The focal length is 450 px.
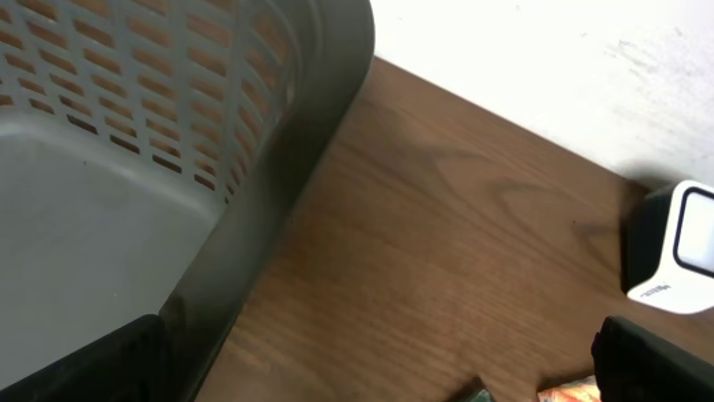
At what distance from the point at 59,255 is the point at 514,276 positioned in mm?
404

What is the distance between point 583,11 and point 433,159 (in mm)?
198

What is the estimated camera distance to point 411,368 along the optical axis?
1.280ft

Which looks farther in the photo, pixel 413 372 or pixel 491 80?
pixel 491 80

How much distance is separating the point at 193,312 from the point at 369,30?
0.110 m

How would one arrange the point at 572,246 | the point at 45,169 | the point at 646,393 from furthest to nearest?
the point at 572,246
the point at 45,169
the point at 646,393

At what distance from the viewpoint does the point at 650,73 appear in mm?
410

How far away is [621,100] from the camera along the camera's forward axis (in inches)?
17.66

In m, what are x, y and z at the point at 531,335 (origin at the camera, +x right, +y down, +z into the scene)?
(0.169, 0.130, 0.428)

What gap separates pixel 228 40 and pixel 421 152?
293 millimetres

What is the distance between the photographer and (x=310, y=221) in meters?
0.418

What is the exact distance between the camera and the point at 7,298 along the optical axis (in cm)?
33.8

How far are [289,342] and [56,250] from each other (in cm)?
19.6

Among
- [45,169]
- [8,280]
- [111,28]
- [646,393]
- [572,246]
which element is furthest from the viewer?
[572,246]

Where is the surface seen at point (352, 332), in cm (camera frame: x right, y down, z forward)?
(-0.3, 11.4, 38.9)

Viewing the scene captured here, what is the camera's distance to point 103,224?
37.1 centimetres

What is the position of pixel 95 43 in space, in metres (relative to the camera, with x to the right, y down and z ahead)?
(-0.151, -0.091, 0.259)

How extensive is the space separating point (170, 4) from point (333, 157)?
250mm

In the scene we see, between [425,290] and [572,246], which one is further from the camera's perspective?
[572,246]

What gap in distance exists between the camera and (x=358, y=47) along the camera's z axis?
0.156 m

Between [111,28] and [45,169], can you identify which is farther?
[45,169]

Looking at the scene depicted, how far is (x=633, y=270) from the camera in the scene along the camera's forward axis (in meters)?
0.464

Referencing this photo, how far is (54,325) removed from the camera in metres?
0.338
